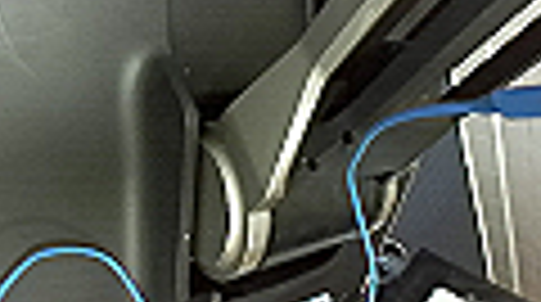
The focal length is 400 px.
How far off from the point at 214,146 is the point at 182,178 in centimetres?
3.4

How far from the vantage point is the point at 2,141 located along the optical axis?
0.262 metres

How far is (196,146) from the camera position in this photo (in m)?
0.303

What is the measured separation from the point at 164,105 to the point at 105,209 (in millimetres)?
92

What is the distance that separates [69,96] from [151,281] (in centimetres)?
16.3

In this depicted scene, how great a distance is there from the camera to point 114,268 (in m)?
0.312

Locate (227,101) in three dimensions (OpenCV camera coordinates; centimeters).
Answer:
(-4.2, -4.8, 39.5)

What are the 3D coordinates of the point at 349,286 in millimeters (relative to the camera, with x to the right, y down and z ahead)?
(102, 177, 527)

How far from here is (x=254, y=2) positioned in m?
0.408

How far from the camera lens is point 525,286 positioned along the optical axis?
1.720m

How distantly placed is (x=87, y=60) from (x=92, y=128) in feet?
0.160

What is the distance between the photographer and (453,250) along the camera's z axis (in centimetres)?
157.1

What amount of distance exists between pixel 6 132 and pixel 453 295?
0.955 metres

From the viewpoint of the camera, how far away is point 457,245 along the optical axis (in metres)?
1.590

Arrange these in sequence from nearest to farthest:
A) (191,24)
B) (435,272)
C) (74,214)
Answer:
(74,214)
(191,24)
(435,272)

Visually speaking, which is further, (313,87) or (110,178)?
(110,178)

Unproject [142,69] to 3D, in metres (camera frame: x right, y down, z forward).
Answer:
(-0.098, -0.062, 0.307)

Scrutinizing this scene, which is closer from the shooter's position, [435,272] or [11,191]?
[11,191]

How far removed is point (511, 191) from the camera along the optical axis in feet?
4.543

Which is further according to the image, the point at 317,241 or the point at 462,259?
the point at 462,259

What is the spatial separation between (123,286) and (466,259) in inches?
65.78

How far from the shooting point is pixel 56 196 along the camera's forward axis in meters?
0.286

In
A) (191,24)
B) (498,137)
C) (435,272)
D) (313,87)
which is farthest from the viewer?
(498,137)
